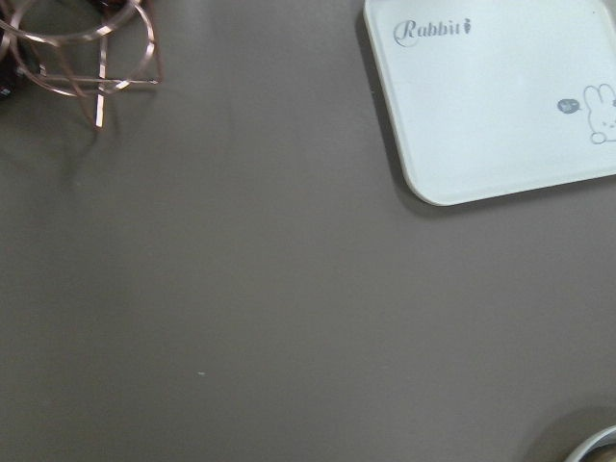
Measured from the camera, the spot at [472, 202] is 410 mm away.
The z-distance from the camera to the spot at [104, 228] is 331 mm.
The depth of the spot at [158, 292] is 331 mm.
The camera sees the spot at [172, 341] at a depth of 327 mm.
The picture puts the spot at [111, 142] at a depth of 346 mm.
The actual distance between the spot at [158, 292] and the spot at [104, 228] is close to 62 mm.
